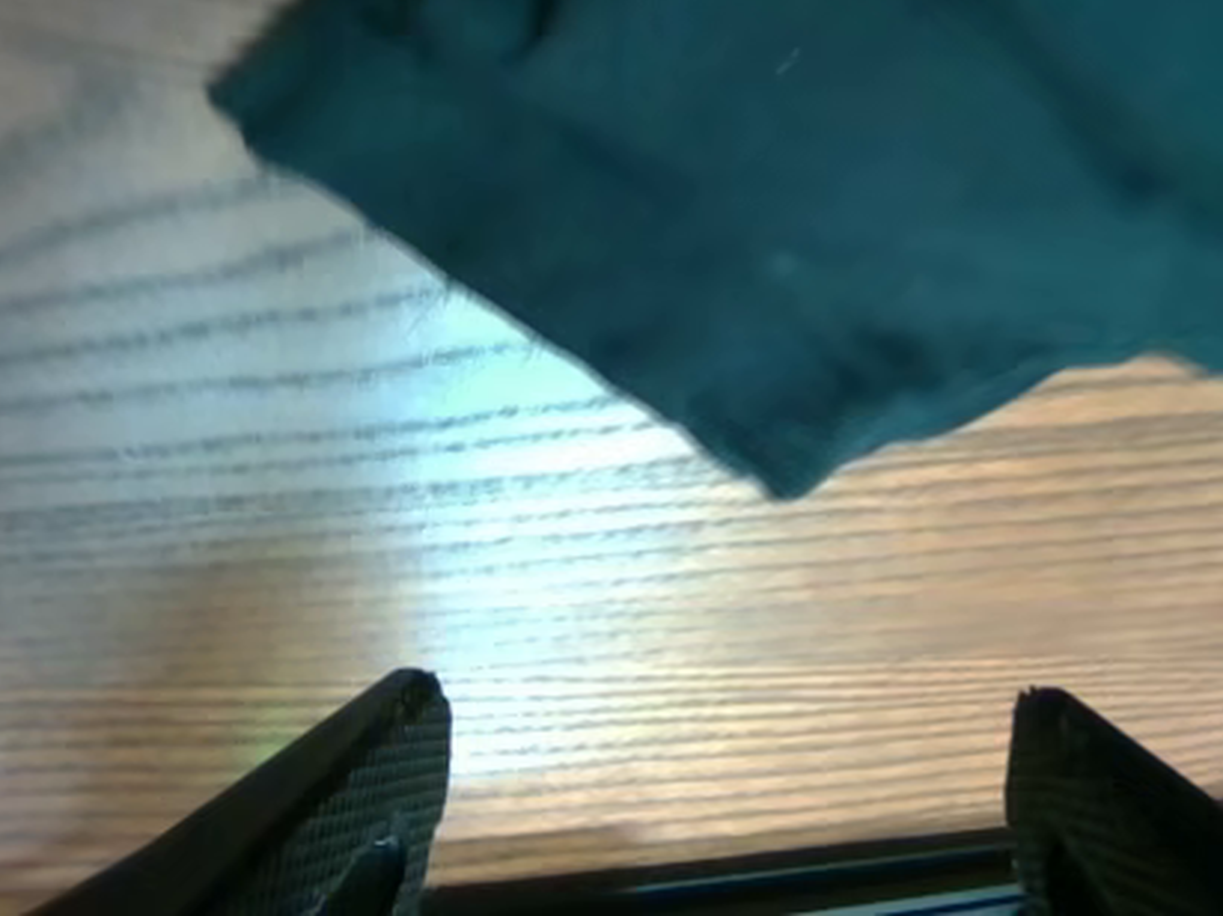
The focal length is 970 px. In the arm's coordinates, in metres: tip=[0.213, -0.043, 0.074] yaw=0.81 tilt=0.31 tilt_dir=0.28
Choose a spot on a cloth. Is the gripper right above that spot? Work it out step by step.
Cloth: at (882, 129)
Spot straight below the gripper: (596, 297)
Offset right in the image ~ 0.049 m
Offset up in the image ~ 0.025 m
Image right, in the arm's axes = (cos(yaw), sin(yaw)) = (cos(0.81), sin(0.81)) = (0.689, 0.724)
Image up, in the arm's axes = (-sin(yaw), cos(yaw)) = (-0.724, 0.689)
Move = offset right * image right + offset up * image up = 0.049 * (0.689, 0.724) + 0.025 * (-0.724, 0.689) = (0.016, 0.053) m
New position = tip + move = (0.213, -0.043) + (0.016, 0.053) = (0.229, 0.010) m
Length of the move = sqrt(0.016**2 + 0.053**2) = 0.055 m
Lined up (within 0.02 m)? 0.055 >= 0.02, so no
